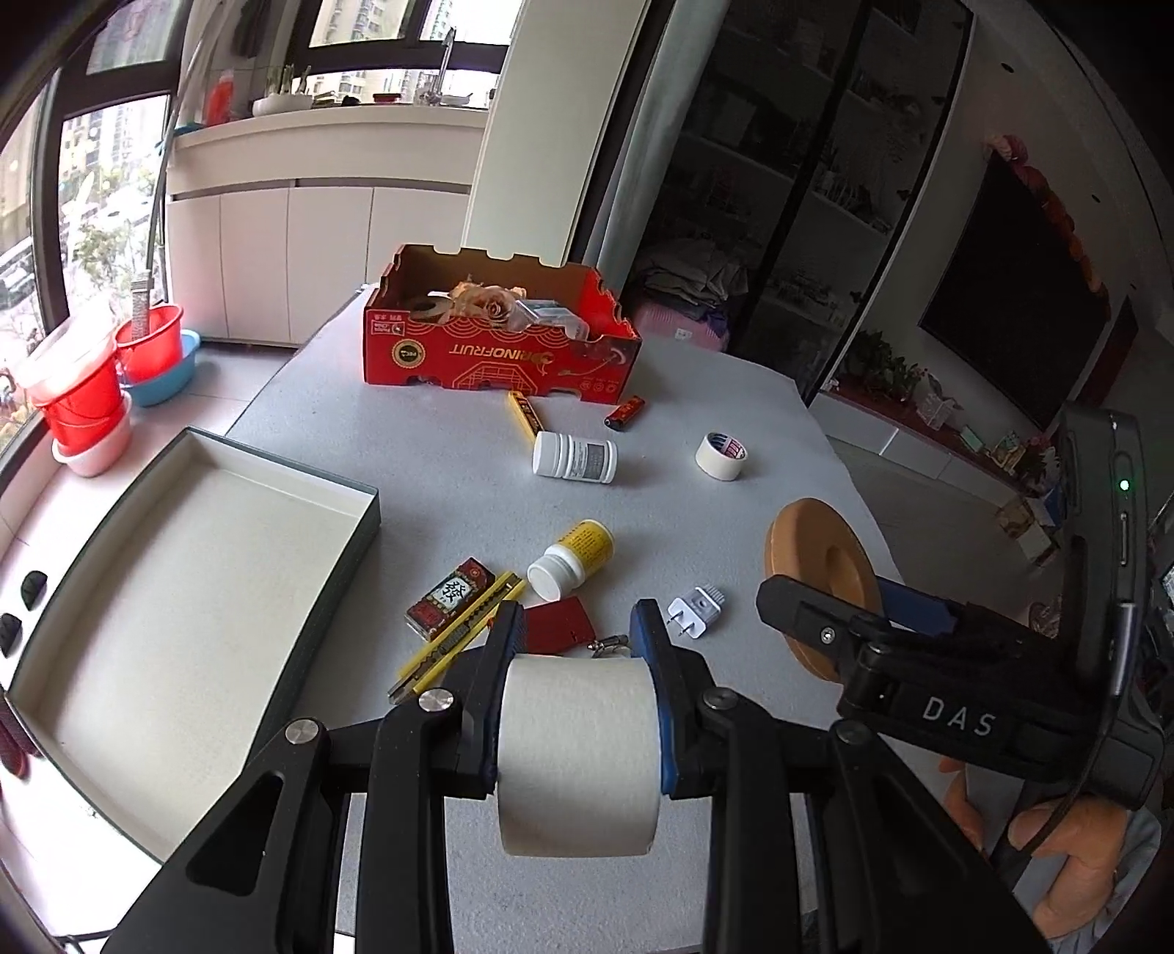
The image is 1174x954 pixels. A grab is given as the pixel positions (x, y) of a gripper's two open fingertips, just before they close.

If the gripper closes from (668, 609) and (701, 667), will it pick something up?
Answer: No

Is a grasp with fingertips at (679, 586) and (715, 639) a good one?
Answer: Yes

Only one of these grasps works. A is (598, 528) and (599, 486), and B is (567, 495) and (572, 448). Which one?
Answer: B

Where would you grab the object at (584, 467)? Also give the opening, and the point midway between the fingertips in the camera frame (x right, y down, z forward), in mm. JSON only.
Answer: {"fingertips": [[523, 455], [618, 476]], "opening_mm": 89, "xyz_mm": [-4, -32, 409]}

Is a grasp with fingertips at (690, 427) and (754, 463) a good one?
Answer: No

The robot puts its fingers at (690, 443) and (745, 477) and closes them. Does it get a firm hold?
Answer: Yes

